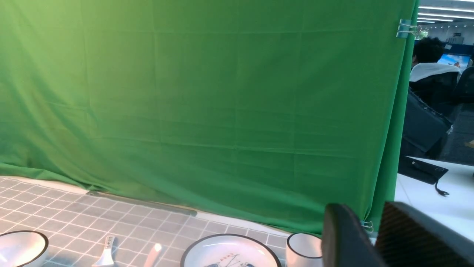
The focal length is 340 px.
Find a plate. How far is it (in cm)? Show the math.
Pixel: (226, 249)
Endpoints: (186, 250), (270, 250)
Size in pixels = 270 - 186 = 84 px
Real size ≈ 17.0 cm
Depth = focal length · real size / size in pixels = 340 · 17.0 / 84 = 68.8 cm
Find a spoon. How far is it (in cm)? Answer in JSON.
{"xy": [155, 250], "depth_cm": 68.3}
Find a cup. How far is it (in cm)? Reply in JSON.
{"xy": [303, 243], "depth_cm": 65.4}
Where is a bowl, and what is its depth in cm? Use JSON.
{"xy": [23, 244], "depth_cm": 61.9}
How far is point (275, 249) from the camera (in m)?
0.727
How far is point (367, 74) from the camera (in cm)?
65.6
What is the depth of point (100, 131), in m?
0.848
